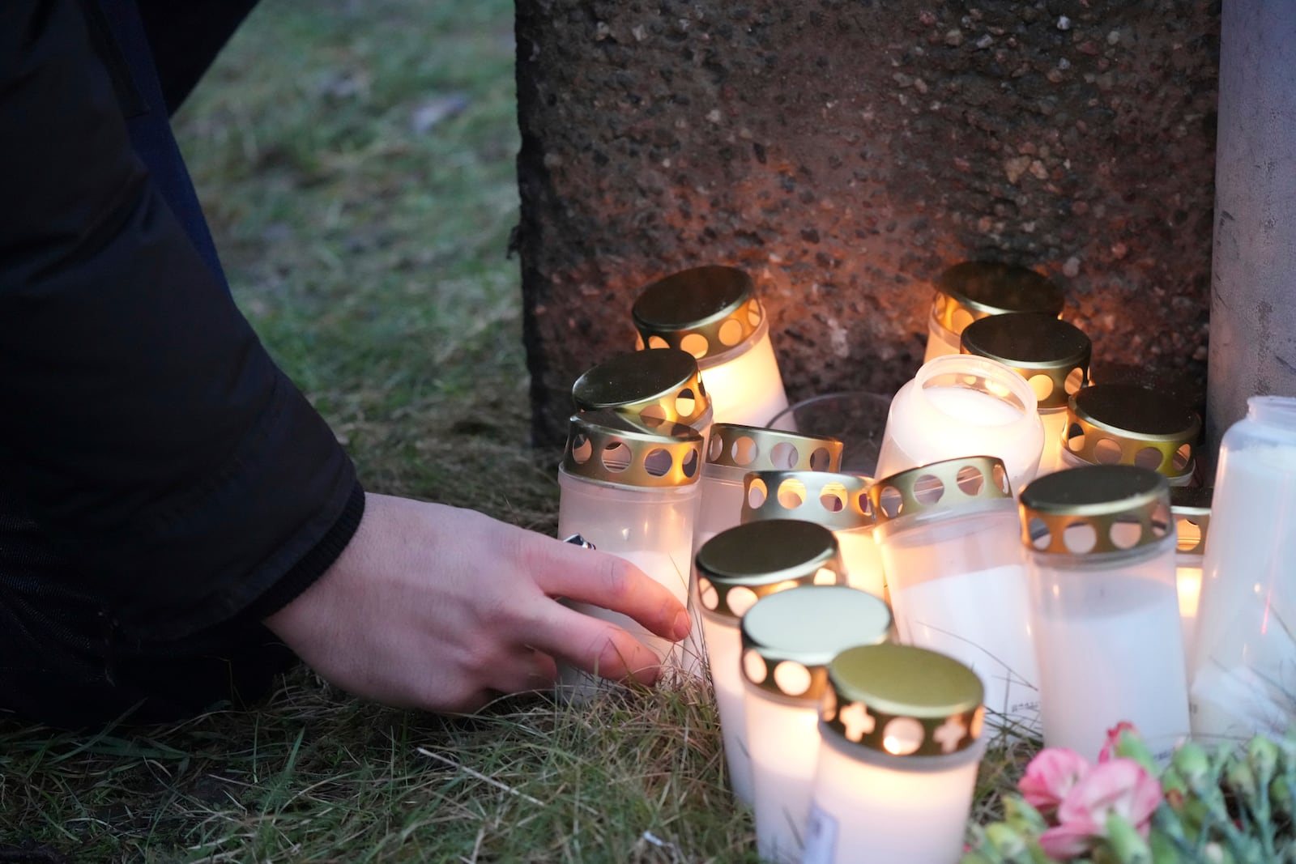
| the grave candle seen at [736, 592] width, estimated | 7 cm. |
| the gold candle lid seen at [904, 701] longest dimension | 6 cm. |
